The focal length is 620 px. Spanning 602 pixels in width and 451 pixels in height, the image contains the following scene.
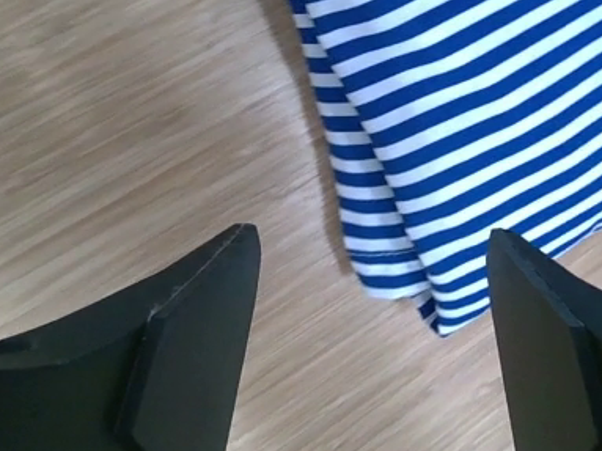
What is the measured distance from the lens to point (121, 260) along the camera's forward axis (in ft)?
0.705

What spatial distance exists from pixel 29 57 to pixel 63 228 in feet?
0.177

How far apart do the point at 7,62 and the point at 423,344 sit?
0.598ft

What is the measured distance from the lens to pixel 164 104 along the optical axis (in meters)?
0.205

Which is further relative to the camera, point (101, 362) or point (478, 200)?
point (478, 200)

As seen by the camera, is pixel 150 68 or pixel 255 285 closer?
pixel 255 285

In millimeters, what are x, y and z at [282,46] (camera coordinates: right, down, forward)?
(-6, -62, 209)

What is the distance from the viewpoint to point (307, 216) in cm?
22.8

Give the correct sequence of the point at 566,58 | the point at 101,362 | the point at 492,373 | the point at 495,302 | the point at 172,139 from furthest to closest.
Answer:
the point at 492,373 > the point at 172,139 > the point at 566,58 > the point at 495,302 > the point at 101,362

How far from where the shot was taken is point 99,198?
20.8 cm

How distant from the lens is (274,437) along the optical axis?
0.249 m

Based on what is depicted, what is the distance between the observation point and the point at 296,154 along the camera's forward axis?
0.221 metres

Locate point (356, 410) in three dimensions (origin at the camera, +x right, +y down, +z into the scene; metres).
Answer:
(0.023, 0.075, 0.257)

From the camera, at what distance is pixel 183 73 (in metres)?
0.203

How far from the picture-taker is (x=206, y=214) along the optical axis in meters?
0.218

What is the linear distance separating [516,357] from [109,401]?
75 millimetres

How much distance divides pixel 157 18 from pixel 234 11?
2.4 centimetres

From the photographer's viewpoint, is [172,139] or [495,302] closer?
[495,302]

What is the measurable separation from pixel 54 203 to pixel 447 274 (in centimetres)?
12.8

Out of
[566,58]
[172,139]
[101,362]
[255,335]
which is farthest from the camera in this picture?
[255,335]

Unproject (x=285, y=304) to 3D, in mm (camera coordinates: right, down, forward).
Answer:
(-5, 29, 235)

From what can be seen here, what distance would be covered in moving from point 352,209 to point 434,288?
3.9cm

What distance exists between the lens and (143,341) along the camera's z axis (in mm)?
86
